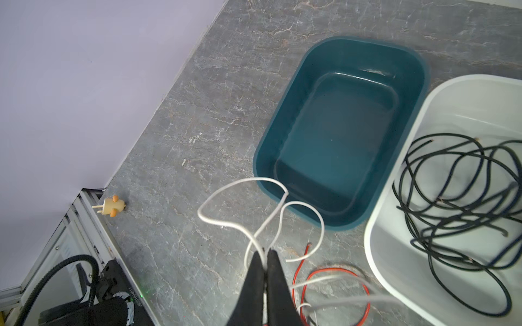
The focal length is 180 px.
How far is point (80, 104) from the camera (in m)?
0.398
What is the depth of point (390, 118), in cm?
27.4
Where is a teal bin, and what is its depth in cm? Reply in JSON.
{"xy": [334, 138], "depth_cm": 29.8}
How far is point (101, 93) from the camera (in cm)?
41.6
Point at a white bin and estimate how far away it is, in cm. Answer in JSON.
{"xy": [474, 105], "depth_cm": 22.4}
